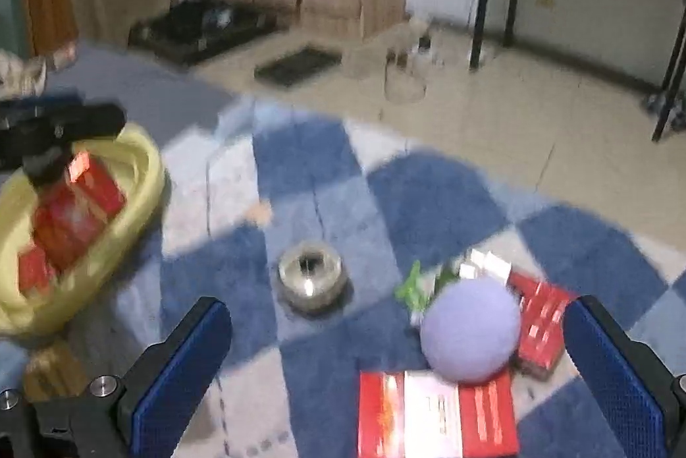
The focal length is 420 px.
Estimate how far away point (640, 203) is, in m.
1.171
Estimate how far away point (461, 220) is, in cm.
35.0
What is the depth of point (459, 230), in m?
0.341
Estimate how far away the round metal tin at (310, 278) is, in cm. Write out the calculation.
True size: about 5.0 cm
Opposite edges: (294, 246), (326, 309)
Apparent size = sqrt((326 - 294)^2 + (309 - 246)^2) = 71 px
Depth = focal length * true size / apparent size = 420 * 5.0 / 71 = 29.6 cm
